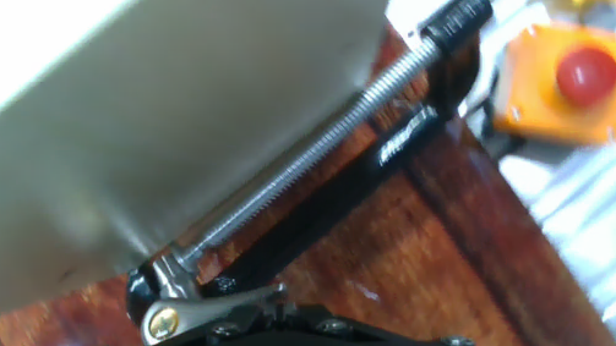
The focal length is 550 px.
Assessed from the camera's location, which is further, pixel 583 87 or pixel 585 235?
pixel 585 235

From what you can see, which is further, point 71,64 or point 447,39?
point 447,39

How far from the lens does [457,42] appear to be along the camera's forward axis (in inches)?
12.86

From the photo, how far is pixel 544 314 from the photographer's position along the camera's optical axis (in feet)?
1.436

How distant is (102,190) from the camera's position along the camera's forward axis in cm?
13.6

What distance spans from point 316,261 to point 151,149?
320mm

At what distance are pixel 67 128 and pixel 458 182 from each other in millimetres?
387

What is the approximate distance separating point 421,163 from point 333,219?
3.37 inches

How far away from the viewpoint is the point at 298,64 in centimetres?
16.8

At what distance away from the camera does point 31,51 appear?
0.241 feet

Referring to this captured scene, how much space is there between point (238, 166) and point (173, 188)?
0.203 ft

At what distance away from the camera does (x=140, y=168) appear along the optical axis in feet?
0.468

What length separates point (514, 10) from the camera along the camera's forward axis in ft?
1.478

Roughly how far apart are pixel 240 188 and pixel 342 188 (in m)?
0.107

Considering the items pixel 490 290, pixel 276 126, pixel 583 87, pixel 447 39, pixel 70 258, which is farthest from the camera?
pixel 490 290

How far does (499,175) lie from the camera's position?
444mm

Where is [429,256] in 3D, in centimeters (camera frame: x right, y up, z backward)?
(9.5, -6.6, -44.2)

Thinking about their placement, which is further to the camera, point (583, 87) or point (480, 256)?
point (480, 256)

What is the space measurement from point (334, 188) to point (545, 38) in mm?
179

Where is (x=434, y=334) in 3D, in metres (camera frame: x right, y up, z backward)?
(0.098, -0.125, -0.438)

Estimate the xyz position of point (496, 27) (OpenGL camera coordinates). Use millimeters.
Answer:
(152, 118, -452)

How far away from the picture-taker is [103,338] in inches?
17.40

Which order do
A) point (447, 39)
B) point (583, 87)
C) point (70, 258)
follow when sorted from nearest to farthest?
point (70, 258)
point (447, 39)
point (583, 87)
